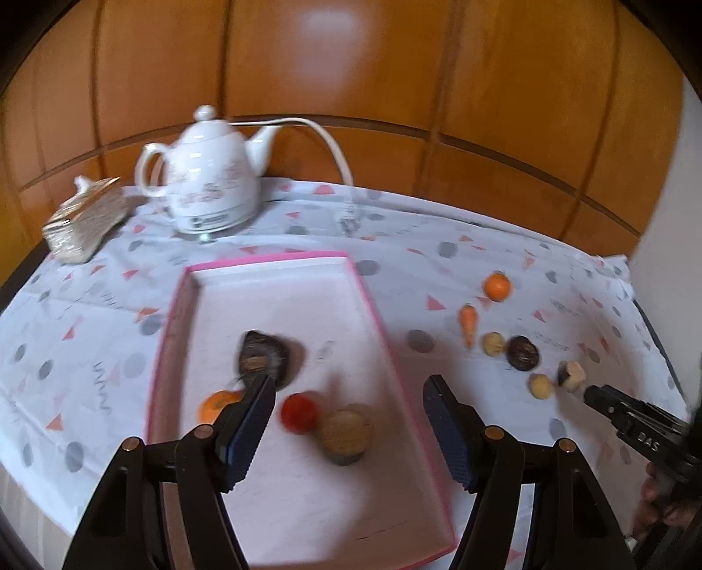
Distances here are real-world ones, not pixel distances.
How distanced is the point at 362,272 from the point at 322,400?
6.74 inches

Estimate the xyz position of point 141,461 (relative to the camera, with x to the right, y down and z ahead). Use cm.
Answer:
(-6.3, 4.8, 5.3)

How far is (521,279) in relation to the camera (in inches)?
15.08

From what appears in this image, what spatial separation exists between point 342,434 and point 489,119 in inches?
20.61

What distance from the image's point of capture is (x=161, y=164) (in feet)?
1.21

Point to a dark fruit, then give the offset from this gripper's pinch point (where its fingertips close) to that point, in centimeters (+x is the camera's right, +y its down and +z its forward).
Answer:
(263,358), offset (-6.3, 0.5, 6.1)

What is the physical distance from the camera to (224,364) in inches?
8.45

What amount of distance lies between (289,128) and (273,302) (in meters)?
0.33

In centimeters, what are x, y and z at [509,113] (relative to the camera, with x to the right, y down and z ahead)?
(29.2, -34.8, 33.1)

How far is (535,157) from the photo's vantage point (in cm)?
37.9

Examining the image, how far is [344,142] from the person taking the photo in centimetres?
41.1

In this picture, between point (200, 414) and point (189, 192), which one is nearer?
point (200, 414)

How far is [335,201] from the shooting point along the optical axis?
455mm

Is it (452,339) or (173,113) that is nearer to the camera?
(452,339)

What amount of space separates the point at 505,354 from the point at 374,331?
161mm

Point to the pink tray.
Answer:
[377,316]

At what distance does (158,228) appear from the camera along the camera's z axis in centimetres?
37.0

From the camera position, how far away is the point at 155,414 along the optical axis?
15.0cm

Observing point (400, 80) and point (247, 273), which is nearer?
point (247, 273)
